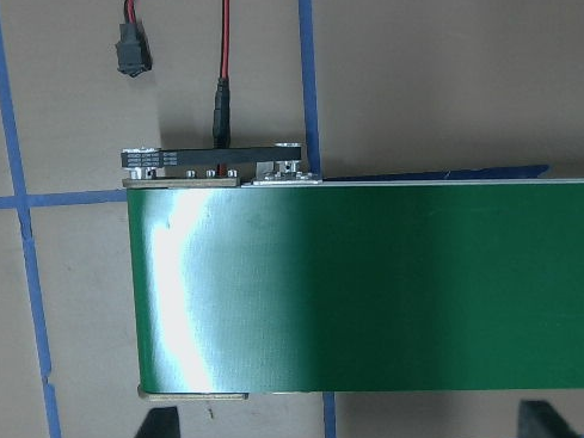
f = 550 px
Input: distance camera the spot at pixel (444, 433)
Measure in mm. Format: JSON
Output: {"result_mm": 482}
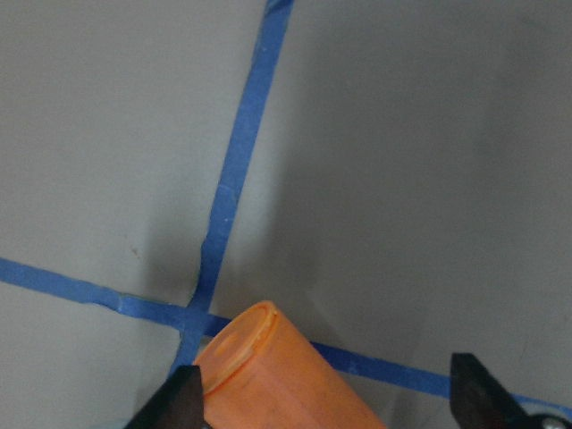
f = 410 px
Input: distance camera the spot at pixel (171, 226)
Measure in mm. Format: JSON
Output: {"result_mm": 172}
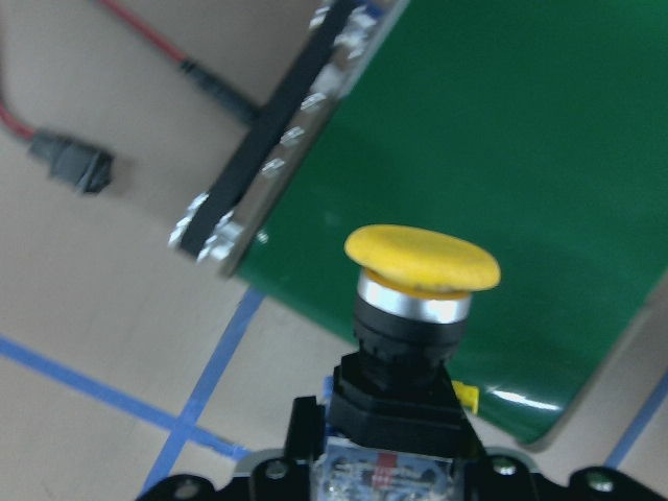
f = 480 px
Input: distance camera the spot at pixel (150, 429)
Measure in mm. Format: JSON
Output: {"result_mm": 275}
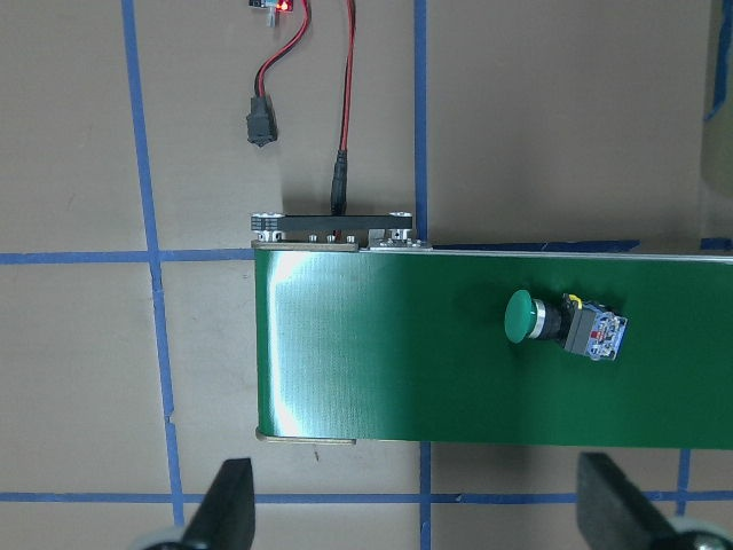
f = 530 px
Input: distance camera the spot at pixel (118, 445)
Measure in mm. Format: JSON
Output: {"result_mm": 512}
